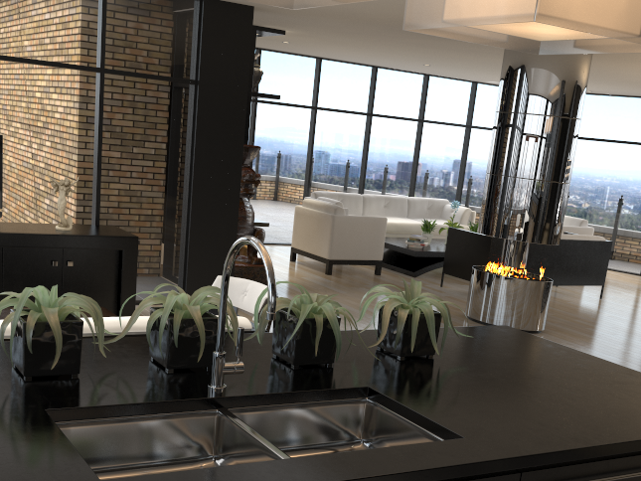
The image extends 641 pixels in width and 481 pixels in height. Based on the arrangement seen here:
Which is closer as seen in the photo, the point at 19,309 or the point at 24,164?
the point at 19,309

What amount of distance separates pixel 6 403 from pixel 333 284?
27.7ft

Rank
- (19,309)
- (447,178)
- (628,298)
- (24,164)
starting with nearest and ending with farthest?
(19,309), (24,164), (628,298), (447,178)

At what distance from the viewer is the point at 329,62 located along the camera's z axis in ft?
44.0

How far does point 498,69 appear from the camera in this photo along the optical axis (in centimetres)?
1203

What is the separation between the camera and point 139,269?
8.19 metres

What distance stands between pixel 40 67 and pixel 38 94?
221 millimetres

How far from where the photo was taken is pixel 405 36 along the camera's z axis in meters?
9.36

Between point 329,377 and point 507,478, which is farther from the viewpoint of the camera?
point 329,377

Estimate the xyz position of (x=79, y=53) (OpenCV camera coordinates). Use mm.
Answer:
(-2017, -1541, 7660)

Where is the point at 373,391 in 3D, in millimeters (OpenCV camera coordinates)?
(146, 414, 2394)

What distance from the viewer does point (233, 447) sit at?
2.11 metres

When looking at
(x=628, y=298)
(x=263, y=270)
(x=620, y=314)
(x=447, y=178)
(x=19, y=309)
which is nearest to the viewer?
(x=19, y=309)

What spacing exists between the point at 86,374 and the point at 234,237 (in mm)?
6274

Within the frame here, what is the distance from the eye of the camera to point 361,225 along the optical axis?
11159 mm

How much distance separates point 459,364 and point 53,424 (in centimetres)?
137

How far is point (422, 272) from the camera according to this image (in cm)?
1159

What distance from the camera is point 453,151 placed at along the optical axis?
1486 centimetres

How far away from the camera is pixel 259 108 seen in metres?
13.0

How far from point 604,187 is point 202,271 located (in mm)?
8512

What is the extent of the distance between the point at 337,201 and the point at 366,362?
10161 millimetres

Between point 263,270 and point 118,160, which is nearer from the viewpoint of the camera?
point 118,160

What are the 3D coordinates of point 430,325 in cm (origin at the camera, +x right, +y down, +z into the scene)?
(34, 26, 273)
